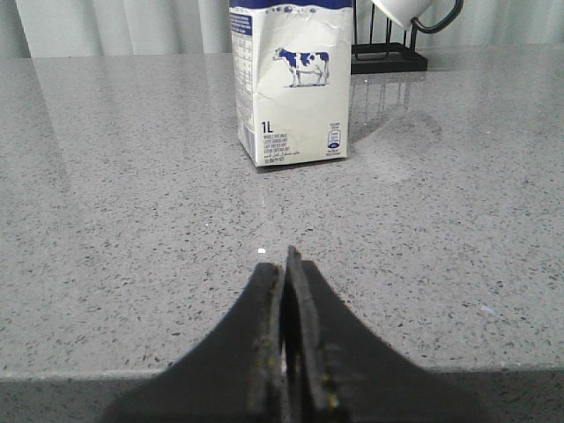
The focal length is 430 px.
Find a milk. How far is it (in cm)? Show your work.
Pixel: (291, 46)
Edge pixels: (235, 83), (349, 83)
Size in the image = 349 − 235 = 114 px
Actual size ≈ 8.4 cm
Distance = focal length × actual size / size in the image = 430 × 8.4 / 114 = 31.7 cm
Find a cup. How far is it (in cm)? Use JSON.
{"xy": [402, 17], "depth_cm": 53.6}
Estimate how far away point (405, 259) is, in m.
0.23
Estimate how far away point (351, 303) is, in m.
0.21
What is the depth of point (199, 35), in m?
0.74
